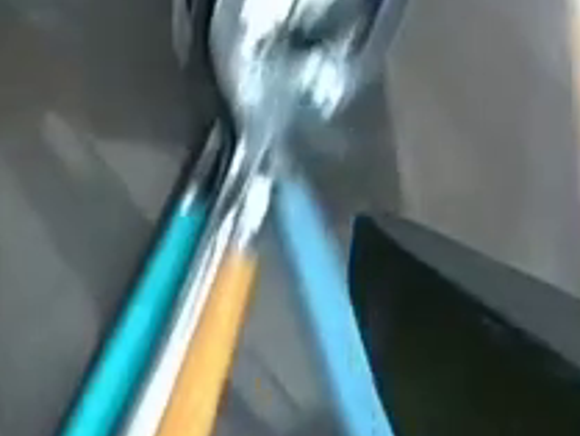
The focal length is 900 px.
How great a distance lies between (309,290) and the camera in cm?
25.3

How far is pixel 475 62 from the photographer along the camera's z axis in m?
0.251

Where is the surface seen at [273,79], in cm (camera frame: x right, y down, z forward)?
(-0.4, -3.2, 20.9)

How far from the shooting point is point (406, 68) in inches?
9.74

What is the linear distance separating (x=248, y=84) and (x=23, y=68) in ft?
0.204

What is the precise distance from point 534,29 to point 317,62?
7.3 cm

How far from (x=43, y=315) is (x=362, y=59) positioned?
109 mm

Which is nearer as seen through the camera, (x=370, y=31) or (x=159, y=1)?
(x=370, y=31)

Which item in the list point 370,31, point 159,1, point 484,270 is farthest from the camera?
point 159,1

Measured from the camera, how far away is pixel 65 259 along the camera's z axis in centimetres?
24.3

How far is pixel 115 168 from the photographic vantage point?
23.9 centimetres

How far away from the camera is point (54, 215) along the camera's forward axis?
9.41 inches

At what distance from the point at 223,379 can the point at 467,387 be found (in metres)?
0.157

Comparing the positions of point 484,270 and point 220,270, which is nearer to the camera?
point 484,270

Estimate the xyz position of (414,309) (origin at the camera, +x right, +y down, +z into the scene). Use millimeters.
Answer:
(13, 10, 107)

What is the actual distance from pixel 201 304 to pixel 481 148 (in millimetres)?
86

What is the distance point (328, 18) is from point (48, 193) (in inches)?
3.53

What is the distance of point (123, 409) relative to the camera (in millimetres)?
241

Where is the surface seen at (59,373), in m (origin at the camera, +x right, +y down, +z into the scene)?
(-0.064, 0.043, 0.251)

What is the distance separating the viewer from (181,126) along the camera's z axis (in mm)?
240

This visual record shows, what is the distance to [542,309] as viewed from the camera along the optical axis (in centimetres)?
9.1

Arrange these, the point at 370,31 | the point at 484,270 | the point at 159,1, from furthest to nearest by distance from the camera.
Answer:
1. the point at 159,1
2. the point at 370,31
3. the point at 484,270

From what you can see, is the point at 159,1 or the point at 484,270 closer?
the point at 484,270
